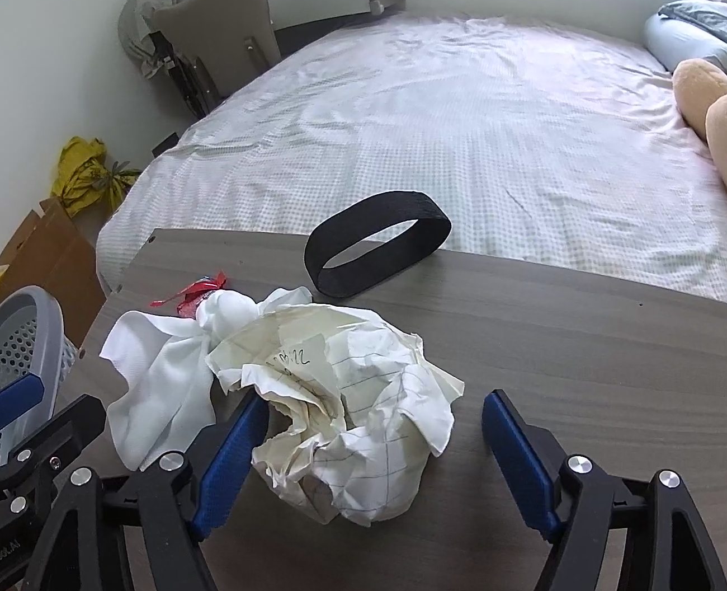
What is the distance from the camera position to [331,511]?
0.101 metres

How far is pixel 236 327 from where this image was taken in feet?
0.440

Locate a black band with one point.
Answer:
(376, 251)

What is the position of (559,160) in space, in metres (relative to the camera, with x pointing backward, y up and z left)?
(-0.342, 0.165, -0.234)

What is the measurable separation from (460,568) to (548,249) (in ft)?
0.873

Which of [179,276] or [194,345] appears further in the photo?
[179,276]

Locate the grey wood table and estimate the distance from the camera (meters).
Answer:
[599,354], 0.119 meters

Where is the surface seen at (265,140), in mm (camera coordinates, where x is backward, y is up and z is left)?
(-489, 244, 155)

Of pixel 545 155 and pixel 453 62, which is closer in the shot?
pixel 545 155

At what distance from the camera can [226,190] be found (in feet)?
1.390

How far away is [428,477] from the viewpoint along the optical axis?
0.359 feet

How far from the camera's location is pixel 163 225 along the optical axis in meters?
0.413

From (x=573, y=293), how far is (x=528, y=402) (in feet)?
0.192

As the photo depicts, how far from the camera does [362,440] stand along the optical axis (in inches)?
3.41

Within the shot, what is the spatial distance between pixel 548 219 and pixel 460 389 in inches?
10.16

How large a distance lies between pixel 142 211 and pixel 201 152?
15.5cm

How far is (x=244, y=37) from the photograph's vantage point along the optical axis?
851 mm

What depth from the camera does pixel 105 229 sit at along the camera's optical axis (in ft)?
1.595

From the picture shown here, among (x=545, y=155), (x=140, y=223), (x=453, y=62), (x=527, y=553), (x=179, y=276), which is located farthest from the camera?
(x=453, y=62)
